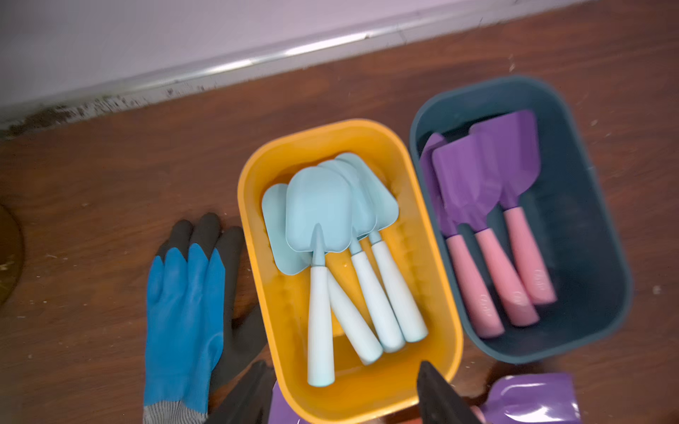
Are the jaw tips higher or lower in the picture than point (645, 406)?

The jaw tips are higher in the picture.

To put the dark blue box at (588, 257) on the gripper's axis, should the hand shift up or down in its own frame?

Move the gripper down.

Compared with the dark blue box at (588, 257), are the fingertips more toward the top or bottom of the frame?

The fingertips are closer to the bottom edge than the dark blue box at (588, 257).

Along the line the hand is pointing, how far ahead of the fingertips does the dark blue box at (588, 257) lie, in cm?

About 14.9 cm.

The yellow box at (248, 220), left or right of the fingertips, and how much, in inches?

Should be 3.3 in to the left.

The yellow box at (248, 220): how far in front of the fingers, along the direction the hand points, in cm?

Roughly 13.7 cm.

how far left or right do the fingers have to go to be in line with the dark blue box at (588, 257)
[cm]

26.2 cm to the right, approximately.

